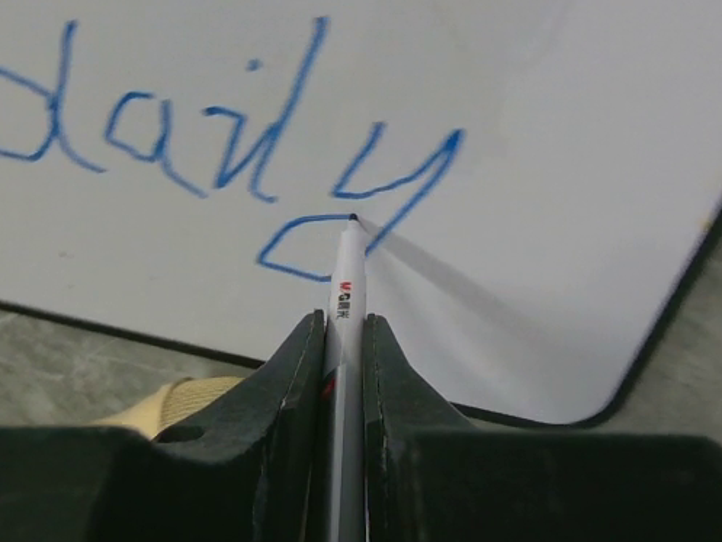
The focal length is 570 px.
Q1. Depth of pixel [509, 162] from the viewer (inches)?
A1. 6.6 inches

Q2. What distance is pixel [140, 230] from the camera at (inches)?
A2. 8.0 inches

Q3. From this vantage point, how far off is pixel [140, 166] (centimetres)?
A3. 19.1 centimetres

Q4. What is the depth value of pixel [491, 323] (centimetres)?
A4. 20.0 centimetres

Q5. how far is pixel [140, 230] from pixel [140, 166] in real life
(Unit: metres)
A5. 0.025 metres

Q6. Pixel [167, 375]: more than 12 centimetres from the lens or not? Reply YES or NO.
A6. YES

